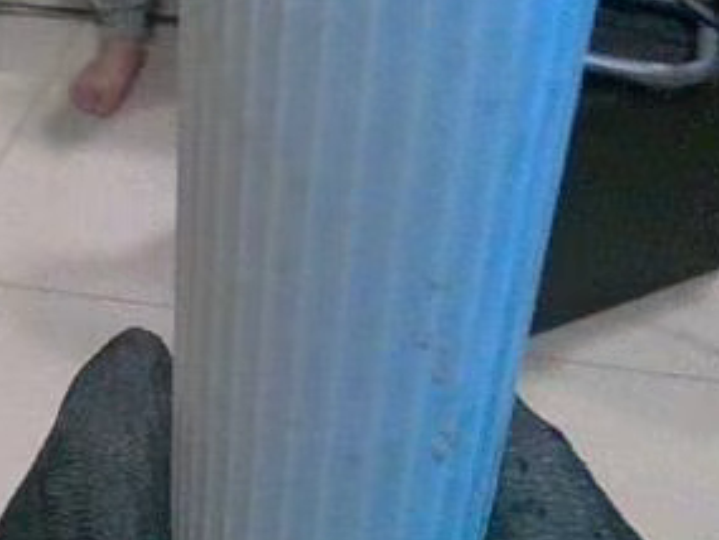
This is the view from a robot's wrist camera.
1. In this picture, how far from the camera is the light blue broom handle at (x=394, y=210) in centimeters?
About 5.6 centimeters
2. In this picture, how far from the camera is the surface at (x=705, y=74) in centimeters?
About 112.5 centimeters
3. In this picture, how far from the camera is the surface at (x=291, y=538) in centimeters?
About 6.1 centimeters
4. In this picture, how far from the camera is the surface at (x=420, y=243) in centimeters?
About 5.7 centimeters
